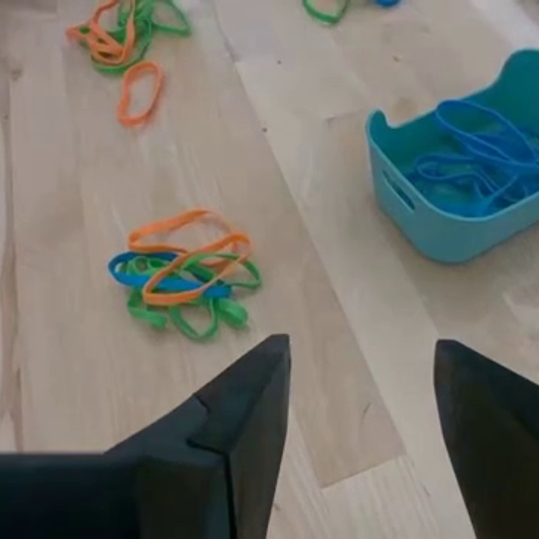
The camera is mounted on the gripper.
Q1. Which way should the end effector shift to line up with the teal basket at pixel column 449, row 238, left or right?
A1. right

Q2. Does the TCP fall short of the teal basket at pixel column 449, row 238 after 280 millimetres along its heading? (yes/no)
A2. no

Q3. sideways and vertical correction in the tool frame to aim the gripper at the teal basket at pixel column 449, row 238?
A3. 62 millimetres right, then 23 millimetres down

